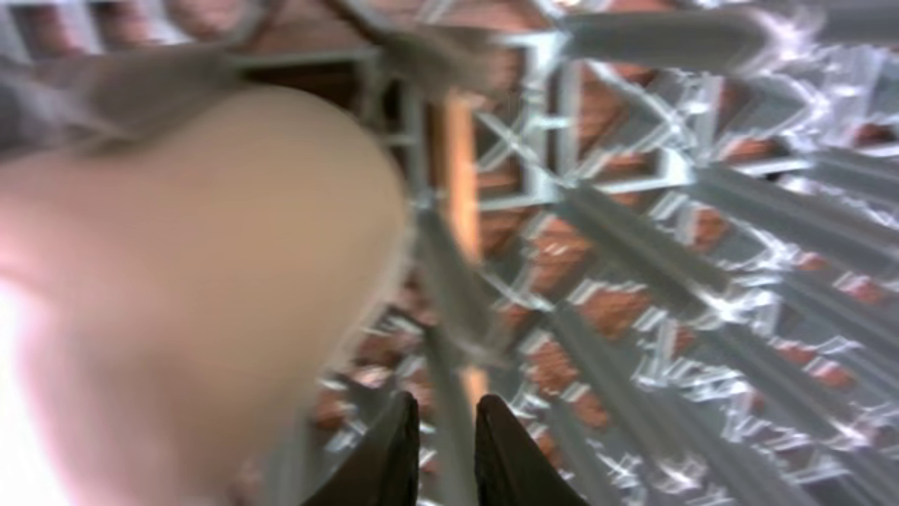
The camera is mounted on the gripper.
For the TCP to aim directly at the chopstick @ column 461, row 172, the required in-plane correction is 0.005 meters right and 0.035 meters up.
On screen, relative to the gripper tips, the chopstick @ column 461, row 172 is higher.
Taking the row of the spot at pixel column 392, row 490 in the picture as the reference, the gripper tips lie above it.
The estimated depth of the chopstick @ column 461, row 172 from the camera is 0.140 meters.
